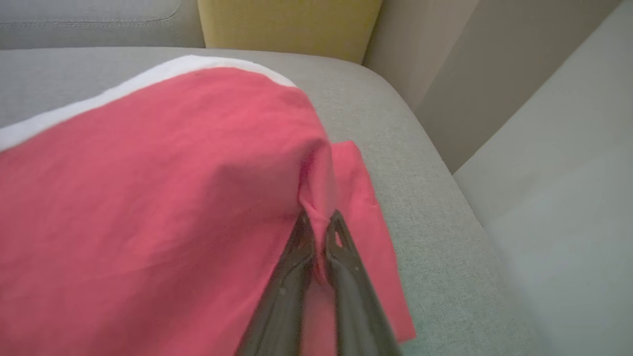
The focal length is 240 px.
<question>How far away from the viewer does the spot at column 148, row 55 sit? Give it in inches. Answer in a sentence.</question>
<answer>The z-distance from the camera to the spot at column 148, row 55 is 11.4in.</answer>
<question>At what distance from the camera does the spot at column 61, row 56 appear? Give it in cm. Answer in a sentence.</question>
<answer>The range from the camera to the spot at column 61, row 56 is 26.2cm.</answer>
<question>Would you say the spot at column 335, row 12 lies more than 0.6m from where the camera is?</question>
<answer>no</answer>
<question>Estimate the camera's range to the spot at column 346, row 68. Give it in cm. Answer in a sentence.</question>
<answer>In camera coordinates, the spot at column 346, row 68 has a depth of 38.4cm.</answer>
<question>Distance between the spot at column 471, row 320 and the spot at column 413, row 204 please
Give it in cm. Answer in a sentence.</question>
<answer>As the crow flies, the spot at column 471, row 320 to the spot at column 413, row 204 is 10.7cm.</answer>
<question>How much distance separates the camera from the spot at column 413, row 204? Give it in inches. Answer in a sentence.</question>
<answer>The camera sees the spot at column 413, row 204 at a depth of 9.5in.</answer>
